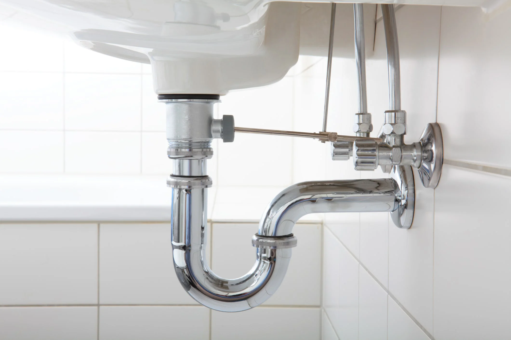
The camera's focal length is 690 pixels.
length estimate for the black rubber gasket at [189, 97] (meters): 0.06
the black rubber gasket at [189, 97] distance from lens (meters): 0.66
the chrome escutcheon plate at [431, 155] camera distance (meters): 0.61
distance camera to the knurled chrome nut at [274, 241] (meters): 0.68
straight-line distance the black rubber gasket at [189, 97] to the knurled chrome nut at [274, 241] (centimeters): 16
